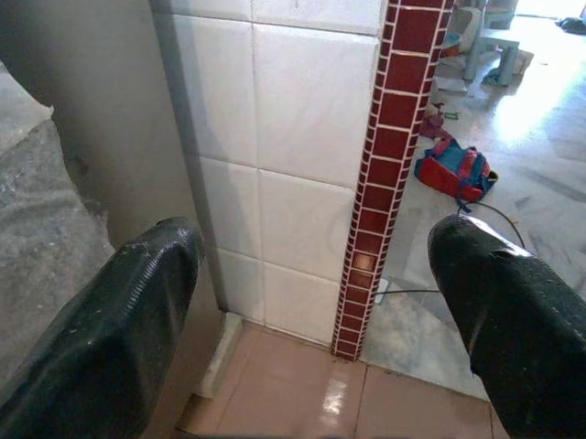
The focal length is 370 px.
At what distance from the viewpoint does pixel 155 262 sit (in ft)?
0.233

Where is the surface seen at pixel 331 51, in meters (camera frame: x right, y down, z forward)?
(0.045, -0.208, 0.470)

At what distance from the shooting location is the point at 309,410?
32.02 inches

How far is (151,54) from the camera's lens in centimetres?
43.7

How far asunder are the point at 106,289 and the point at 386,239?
1.942ft

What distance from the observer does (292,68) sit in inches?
19.74

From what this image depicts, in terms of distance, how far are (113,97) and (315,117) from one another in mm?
262

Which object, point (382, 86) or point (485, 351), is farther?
point (382, 86)

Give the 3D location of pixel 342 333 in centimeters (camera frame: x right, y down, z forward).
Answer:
(10.5, 26.2, 84.3)

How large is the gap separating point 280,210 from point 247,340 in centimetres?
40.9

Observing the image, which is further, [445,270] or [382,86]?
[382,86]

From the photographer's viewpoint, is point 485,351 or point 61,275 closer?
point 485,351

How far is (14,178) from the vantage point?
0.258 meters

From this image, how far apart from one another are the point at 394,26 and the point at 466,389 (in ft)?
2.595

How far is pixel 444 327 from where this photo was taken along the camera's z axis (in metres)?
0.957

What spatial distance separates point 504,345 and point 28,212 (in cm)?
31.0

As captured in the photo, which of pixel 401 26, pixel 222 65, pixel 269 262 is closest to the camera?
pixel 401 26

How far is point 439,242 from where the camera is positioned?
9.6cm

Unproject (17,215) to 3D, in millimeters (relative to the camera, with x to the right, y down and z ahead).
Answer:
(-195, -1, 263)

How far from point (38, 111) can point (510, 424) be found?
1.037ft

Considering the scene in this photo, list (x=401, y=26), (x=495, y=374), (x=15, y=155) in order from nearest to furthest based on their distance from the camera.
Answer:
(x=495, y=374) < (x=15, y=155) < (x=401, y=26)

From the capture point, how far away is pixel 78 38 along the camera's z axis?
0.335 metres

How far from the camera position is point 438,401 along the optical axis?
0.830 meters
